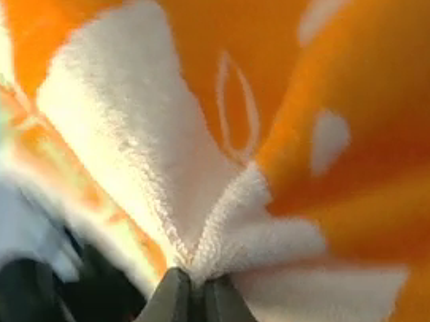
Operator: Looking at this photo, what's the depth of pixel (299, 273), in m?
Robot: Roughly 0.148 m
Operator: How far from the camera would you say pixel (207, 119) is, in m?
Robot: Roughly 0.164 m
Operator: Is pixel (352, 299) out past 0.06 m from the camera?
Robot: Yes
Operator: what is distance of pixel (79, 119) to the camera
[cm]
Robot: Roughly 16.1 cm
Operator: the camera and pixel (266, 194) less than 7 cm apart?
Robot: No
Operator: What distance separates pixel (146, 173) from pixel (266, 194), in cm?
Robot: Roughly 2.9 cm
